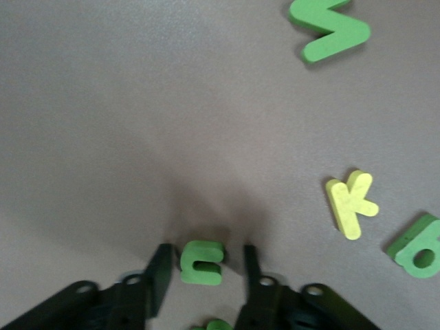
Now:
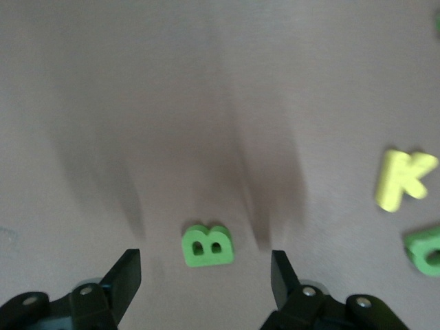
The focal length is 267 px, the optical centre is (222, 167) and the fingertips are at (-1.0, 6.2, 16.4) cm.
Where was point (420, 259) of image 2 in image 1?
[409, 266]
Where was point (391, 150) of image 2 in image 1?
[328, 183]
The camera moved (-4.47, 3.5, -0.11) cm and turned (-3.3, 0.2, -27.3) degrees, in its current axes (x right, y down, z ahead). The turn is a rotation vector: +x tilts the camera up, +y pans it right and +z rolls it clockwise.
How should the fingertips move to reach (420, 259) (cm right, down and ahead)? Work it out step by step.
Match in image 1: (409, 266)
Lens distortion: small
With the camera's turn undone = (409, 266) rotated by (3.3, -0.2, 27.3) degrees = (342, 321)
Shift in x = 342 - 420 = -78 px
Pixels from centre = 342 - 222 = 120 px
Depth = (focal length · move right - pixels from centre · move ahead) / shift = (267 · (-4.47) - 120 · (-0.11)) / (-78) = (-1193.49 - (-13.2)) / (-78) = -1180.29 / (-78) = 15.1 cm
Right of the camera = (x - centre x) · depth / focal length = (420 - 222) · 15.1 / 267 = 11.2 cm
Down from the camera = (y - centre y) · depth / focal length = (259 - 167) · 15.1 / 267 = 5.2 cm
From the fingertips = (right, down, depth) - fingertips = (11.2, 5.2, 15.1) - (-1.0, 6.2, 16.4) = (12.2, -1.0, -1.3) cm
Would closing now pinch that exact spot? no
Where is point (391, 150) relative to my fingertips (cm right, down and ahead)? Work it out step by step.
Match in image 1: (328, 183)
Lens distortion: small
With the camera's turn undone = (328, 183) rotated by (3.3, -0.2, 27.3) degrees = (311, 214)
Shift in x = 311 - 391 = -80 px
Pixels from centre = 311 - 222 = 89 px
Depth = (focal length · move right - pixels from centre · move ahead) / shift = (267 · (-4.47) - 89 · (-0.11)) / (-80) = (-1193.49 - (-9.79)) / (-80) = -1183.7 / (-80) = 14.8 cm
Right of the camera = (x - centre x) · depth / focal length = (391 - 222) · 14.8 / 267 = 9.4 cm
Down from the camera = (y - centre y) · depth / focal length = (150 - 167) · 14.8 / 267 = -0.9 cm
From the fingertips = (right, down, depth) - fingertips = (9.4, -0.9, 14.8) - (-1.0, 6.2, 16.4) = (10.4, -7.1, -1.6) cm
Would closing now pinch that exact spot? no
